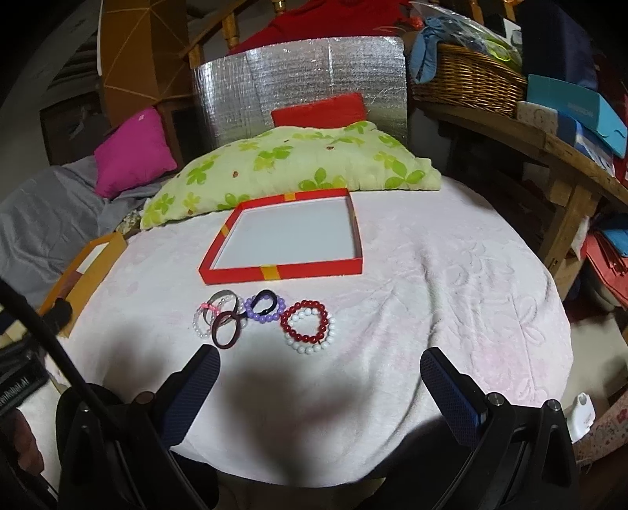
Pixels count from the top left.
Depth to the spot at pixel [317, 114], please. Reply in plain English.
Around 34.9 inches.
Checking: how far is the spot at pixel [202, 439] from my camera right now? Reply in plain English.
The spot at pixel [202, 439] sits about 8.2 inches away.
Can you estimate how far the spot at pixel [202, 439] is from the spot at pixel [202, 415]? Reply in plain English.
Just about 1.2 inches.
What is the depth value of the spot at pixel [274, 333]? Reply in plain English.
It's roughly 11.9 inches from the lens.
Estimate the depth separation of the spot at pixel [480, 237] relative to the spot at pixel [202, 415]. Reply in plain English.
By about 7.2 inches.
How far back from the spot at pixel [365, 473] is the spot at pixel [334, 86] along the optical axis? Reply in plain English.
About 25.1 inches further away.
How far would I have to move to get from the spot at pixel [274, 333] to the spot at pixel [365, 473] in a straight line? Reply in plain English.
Around 8.3 inches, point to point.
